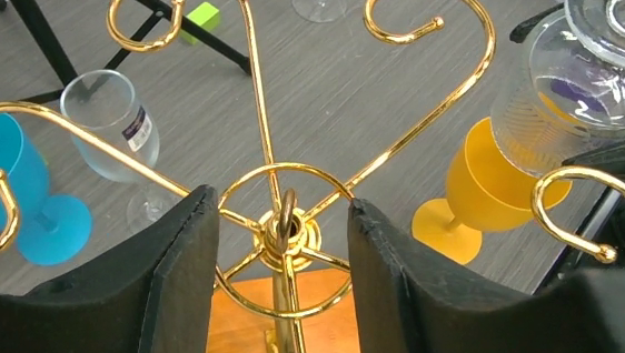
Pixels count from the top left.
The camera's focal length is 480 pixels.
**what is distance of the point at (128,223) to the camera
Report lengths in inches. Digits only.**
19

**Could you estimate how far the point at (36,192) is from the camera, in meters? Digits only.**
0.37

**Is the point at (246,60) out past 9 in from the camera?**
Yes

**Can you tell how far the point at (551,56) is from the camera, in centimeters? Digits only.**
21

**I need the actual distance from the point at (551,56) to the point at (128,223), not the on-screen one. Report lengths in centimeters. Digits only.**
42

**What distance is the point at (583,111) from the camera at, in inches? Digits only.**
8

